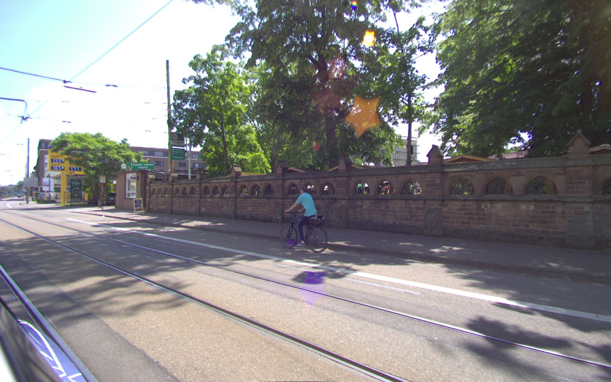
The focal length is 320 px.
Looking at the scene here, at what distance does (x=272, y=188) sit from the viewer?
15.5 metres

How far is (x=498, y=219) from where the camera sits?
888 cm

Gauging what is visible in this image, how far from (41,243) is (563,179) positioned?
14852 millimetres

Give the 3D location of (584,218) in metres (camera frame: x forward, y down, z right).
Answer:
(7.67, 0.68, 6.86)

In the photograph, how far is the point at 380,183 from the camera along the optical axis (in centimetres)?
1144

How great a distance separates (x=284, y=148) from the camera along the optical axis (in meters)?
38.3

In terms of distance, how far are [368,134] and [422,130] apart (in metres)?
17.1

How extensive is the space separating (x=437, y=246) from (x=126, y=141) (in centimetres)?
4322

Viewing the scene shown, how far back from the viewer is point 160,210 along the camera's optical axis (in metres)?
22.6

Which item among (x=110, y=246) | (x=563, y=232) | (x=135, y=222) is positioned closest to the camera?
(x=563, y=232)

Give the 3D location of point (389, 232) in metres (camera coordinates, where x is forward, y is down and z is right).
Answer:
(10.97, 1.42, 3.08)

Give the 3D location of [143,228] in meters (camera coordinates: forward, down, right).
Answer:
(14.76, 1.74, -7.32)

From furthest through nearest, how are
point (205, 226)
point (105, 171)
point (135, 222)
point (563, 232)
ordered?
point (105, 171) → point (135, 222) → point (205, 226) → point (563, 232)

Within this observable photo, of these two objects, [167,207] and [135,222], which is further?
[167,207]

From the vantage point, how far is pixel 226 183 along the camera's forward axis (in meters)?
17.5

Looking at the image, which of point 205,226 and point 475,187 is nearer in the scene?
point 475,187

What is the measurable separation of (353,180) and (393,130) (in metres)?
8.44

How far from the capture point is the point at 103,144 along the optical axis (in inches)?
1565

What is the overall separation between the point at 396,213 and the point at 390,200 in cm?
49

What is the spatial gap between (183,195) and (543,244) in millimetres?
18889

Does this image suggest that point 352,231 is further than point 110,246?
Yes

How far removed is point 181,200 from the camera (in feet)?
67.5

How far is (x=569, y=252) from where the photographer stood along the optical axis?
7422 millimetres
